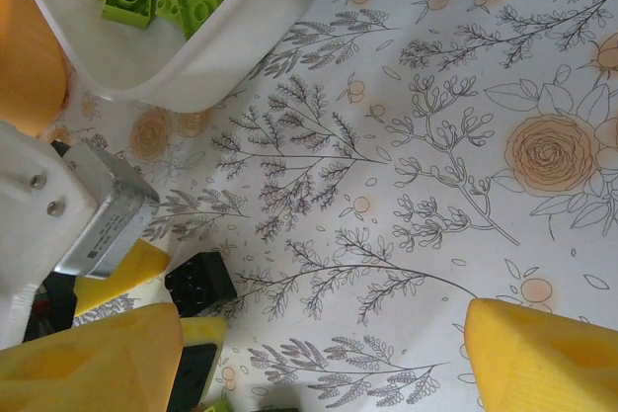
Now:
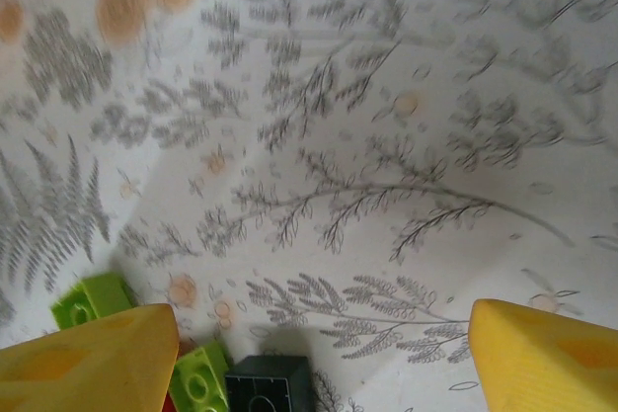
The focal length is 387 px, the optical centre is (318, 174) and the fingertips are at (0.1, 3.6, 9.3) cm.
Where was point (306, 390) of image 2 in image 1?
out of view
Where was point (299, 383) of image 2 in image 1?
out of view
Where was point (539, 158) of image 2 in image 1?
[455, 241]
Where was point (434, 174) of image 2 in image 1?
[385, 255]
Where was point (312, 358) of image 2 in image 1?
[302, 409]
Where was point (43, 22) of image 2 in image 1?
[87, 143]
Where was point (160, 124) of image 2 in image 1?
[178, 222]
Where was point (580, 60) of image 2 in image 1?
[474, 172]
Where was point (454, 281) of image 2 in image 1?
[405, 336]
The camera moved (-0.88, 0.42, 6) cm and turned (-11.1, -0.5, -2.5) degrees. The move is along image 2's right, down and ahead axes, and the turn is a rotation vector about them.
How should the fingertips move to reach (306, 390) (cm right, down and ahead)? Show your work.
Match in image 1: out of view, so can't triangulate
Depth ≈ 16.4 cm
Right of the camera = (x - centre x) × depth / focal length = (306 - 318) × 16.4 / 387 = -0.5 cm
Down from the camera = (y - centre y) × depth / focal length = (390 - 174) × 16.4 / 387 = 9.2 cm
From the fingertips = (right, down, depth) - fingertips = (-0.5, 9.2, 16.4) - (0.1, 3.6, 9.3) = (-0.6, 5.6, 7.1) cm
Would the fingertips close on that exact spot? no
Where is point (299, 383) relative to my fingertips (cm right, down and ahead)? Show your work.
Match in image 1: out of view, so can't triangulate
Depth ≈ 15.7 cm
Right of the camera = (x - centre x) × depth / focal length = (299 - 318) × 15.7 / 387 = -0.8 cm
Down from the camera = (y - centre y) × depth / focal length = (383 - 174) × 15.7 / 387 = 8.5 cm
From the fingertips = (right, down, depth) - fingertips = (-0.8, 8.5, 15.7) - (0.1, 3.6, 9.3) = (-0.9, 4.9, 6.4) cm
Would the fingertips close on that exact spot? no
